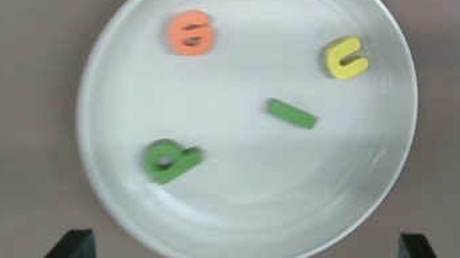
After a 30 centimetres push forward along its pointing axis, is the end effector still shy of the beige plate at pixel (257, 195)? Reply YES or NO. NO
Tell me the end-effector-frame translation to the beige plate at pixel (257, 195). 0.6 centimetres left; 5.1 centimetres down; 16.9 centimetres forward
